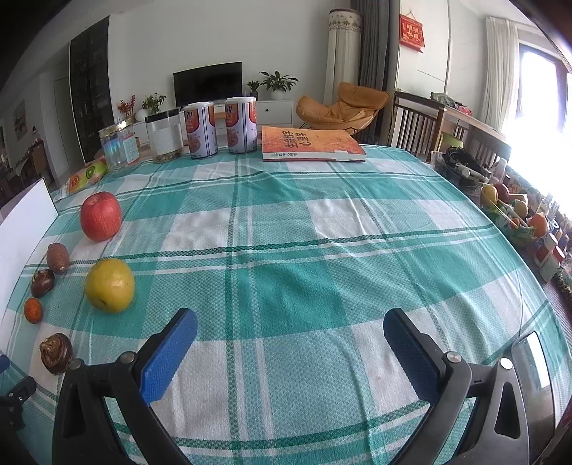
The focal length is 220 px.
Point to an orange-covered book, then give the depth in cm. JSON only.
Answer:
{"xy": [310, 145], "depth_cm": 39.7}

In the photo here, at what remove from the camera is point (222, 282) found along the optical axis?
184mm

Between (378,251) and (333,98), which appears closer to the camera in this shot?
(378,251)

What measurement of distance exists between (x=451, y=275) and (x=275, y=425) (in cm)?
22.1

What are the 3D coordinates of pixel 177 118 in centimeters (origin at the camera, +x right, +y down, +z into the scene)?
(-24.6, -28.2, 38.0)

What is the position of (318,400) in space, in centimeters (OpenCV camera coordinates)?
(1.9, 9.9, 11.6)

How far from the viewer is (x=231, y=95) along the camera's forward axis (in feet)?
7.116

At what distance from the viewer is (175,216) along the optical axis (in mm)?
258

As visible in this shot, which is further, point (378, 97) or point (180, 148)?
point (378, 97)

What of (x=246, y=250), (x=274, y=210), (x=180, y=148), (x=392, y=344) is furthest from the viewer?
(x=180, y=148)

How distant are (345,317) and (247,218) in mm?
155

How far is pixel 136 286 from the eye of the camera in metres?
0.176

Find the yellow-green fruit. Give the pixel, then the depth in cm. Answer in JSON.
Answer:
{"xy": [110, 285], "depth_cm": 13.3}

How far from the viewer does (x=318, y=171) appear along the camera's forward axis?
358 millimetres

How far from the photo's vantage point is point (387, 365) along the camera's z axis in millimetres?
131

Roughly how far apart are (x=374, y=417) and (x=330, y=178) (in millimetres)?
323

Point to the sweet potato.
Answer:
[58, 257]

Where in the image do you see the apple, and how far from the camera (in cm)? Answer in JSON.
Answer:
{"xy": [100, 216], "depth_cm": 19.7}

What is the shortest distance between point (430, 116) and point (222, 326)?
1.987 meters

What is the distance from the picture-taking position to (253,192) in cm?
30.0

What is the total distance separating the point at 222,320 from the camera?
15.9 cm
